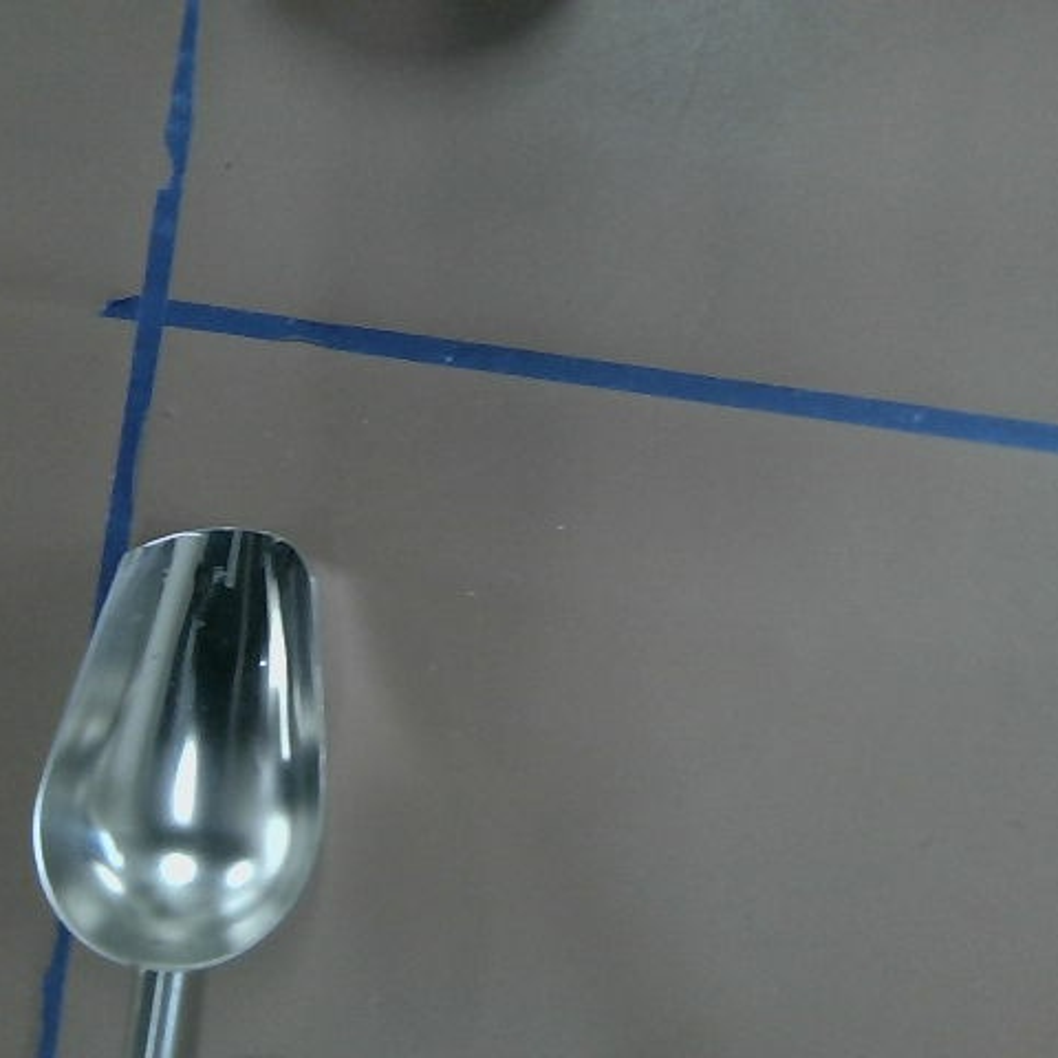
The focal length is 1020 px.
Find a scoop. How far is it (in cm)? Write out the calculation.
Position in the image: (179, 810)
Edges: (38, 792), (322, 792)
Size in pixels = 322 − 38 = 284 px
Real size ≈ 9.9 cm
Distance from the camera = focal length × real size ÷ size in pixels = 1020 × 9.9 ÷ 284 = 35.6 cm
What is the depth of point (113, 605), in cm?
37.6
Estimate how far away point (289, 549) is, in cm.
37.6
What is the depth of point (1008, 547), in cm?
36.4
